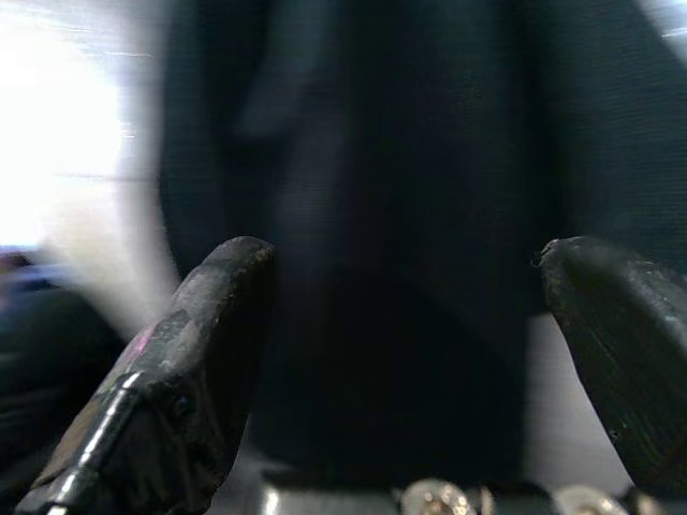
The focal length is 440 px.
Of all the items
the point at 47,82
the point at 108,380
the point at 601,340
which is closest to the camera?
the point at 108,380

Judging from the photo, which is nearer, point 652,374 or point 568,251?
point 652,374

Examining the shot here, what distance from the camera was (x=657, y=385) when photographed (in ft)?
0.212

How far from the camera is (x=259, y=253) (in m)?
0.085

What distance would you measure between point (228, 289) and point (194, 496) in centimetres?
3.0

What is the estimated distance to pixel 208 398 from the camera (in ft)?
0.202

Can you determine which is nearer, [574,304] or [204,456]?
[204,456]

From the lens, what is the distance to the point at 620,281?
0.238ft

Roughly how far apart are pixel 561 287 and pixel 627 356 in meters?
0.023

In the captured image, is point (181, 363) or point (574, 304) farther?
point (574, 304)

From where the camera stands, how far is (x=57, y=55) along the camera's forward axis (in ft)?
0.702

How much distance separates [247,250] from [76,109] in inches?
7.33

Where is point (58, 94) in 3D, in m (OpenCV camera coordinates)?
(-0.144, -0.080, 0.218)

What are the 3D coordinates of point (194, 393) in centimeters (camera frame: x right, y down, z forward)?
(-2.0, 1.9, 5.8)

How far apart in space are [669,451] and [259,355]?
66 millimetres

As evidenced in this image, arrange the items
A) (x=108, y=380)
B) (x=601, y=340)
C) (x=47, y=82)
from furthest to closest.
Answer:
1. (x=47, y=82)
2. (x=601, y=340)
3. (x=108, y=380)

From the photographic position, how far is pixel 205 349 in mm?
60

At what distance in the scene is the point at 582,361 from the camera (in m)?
0.084

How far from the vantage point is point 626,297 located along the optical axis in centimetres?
7.1

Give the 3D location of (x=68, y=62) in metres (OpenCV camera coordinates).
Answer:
(-0.134, -0.093, 0.212)

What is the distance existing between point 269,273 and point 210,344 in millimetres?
29

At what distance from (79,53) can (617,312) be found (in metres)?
0.242

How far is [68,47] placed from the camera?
0.209 metres
